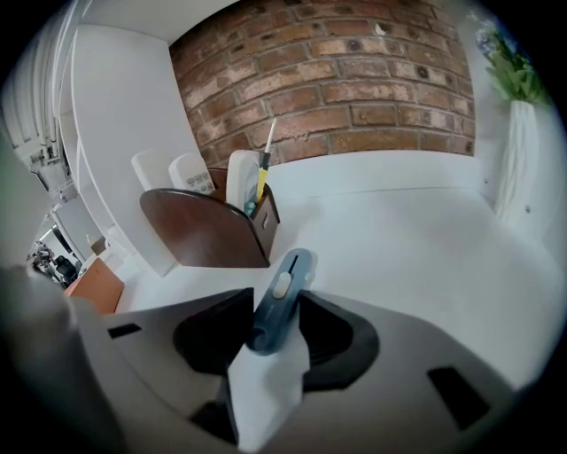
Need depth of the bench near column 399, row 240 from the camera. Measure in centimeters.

roughly 13.4 cm

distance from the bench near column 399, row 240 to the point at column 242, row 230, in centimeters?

roughly 19.0 cm

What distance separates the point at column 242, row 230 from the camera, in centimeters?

roughly 12.5 cm

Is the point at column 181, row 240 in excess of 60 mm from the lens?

yes

